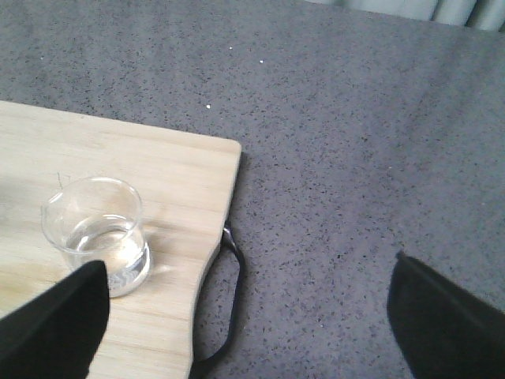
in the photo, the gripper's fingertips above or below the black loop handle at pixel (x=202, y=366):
above
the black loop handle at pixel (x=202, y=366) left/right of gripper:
left
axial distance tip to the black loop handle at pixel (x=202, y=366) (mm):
72
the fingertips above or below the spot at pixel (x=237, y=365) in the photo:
above
